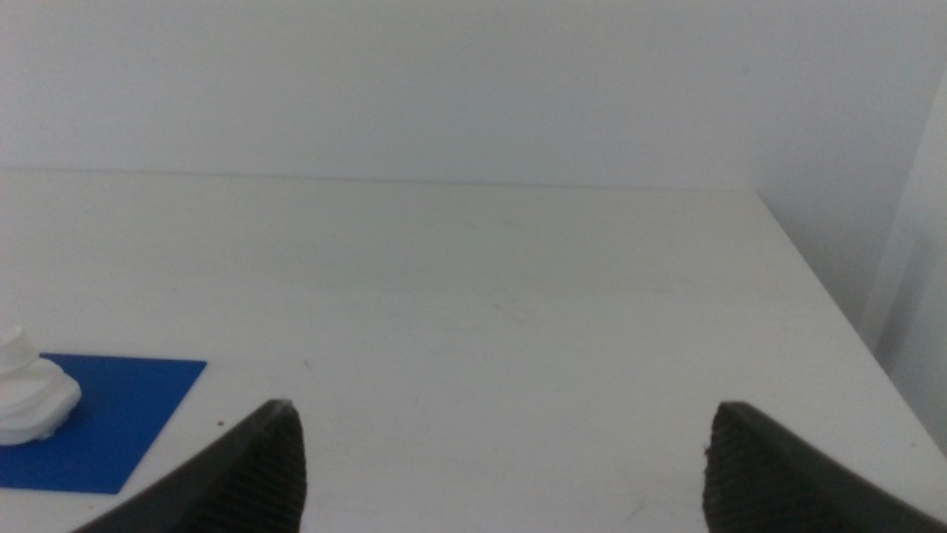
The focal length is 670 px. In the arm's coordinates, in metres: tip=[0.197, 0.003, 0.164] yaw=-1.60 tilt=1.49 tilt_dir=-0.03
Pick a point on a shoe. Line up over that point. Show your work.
Shoe: at (30, 391)
Spot straight below the gripper: below the image
Error right in the image ≈ -0.225 m
Error up in the image ≈ 0.176 m
Image right, in the arm's axes = (cos(yaw), sin(yaw)) = (cos(-1.60), sin(-1.60)) = (-0.029, -1.000)
Image up, in the arm's axes = (-sin(yaw), cos(yaw)) = (1.000, -0.029)
Move = error right × image right + error up × image up = -0.225 × (-0.029, -1.000) + 0.176 × (1.000, -0.029) = (0.183, 0.220) m
Target = tip + move = (0.197, 0.003) + (0.183, 0.220) = (0.380, 0.223) m
Distance to move = √(0.183² + 0.220²) = 0.286 m
Already lined up (within 0.02 m)? 0.286 ≥ 0.02, so no
